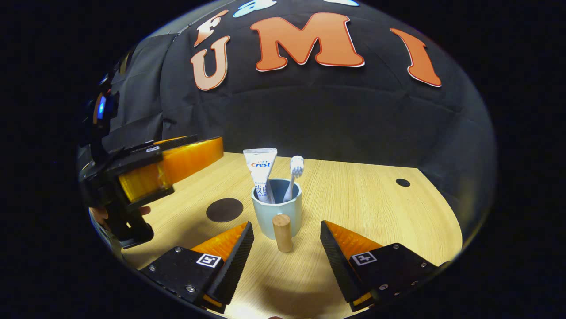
How far does the coaster at pixel [224, 210] sit from the spot at pixel [333, 93], in cm?
Answer:
48.1 cm
Quick one: depth of the coaster at pixel [224, 210], in cm?
Answer:
29.8 cm
Distance of the spot at pixel [355, 200] from the lens, in cm?
Answer:
30.1 cm
If I'm looking through this camera, how far away is the spot at pixel [193, 126], in cm?
Answer:
66.7 cm
Give an estimate of the distance between the spot at pixel [219, 165] and the spot at pixel [193, 126]. Answer in cm.
Answer:
36.7 cm
Do you think the spot at pixel [213, 223] or the spot at pixel [219, 165] is closer to the camera?
Answer:
the spot at pixel [213, 223]
In three-dimensional space, how far apart are the spot at pixel [213, 223] and the spot at pixel [309, 82], in cm?
Answer:
51.2 cm
